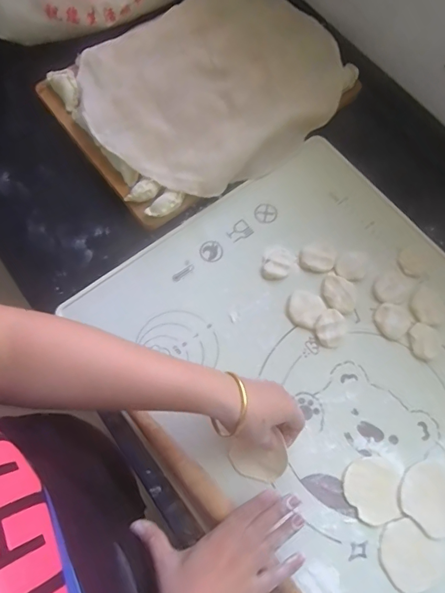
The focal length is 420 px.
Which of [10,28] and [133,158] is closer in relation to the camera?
[133,158]

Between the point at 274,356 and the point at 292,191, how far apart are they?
234 mm

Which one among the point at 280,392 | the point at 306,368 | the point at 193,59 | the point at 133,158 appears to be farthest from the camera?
the point at 193,59

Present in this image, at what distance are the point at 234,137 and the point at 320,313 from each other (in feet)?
0.865

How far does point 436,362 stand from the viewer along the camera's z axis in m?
0.499

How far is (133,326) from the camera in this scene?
0.512 metres

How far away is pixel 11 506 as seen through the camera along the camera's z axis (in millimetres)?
202

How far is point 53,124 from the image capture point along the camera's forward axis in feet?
2.899

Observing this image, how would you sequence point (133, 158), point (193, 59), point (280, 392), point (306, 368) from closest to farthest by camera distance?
point (280, 392), point (306, 368), point (133, 158), point (193, 59)

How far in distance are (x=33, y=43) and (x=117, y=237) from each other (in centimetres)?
41.8

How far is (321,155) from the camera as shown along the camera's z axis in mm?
603

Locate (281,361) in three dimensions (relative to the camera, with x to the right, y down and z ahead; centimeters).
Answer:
(7.0, 7.8, 50.0)

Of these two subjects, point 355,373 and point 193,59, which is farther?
point 193,59

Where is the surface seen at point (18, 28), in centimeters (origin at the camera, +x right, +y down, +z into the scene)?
(-32.8, -43.2, 67.6)

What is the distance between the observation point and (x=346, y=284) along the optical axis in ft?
1.742

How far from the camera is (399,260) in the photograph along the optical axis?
0.543m

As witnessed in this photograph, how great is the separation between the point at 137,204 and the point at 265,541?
41.1 cm

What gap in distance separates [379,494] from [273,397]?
17.5cm

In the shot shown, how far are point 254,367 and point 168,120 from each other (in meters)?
0.355

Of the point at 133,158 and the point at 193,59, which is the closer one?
the point at 133,158

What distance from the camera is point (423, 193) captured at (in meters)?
0.659

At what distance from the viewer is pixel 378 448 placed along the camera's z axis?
0.467 metres

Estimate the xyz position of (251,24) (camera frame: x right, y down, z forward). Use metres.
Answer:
(0.044, -0.412, 0.636)
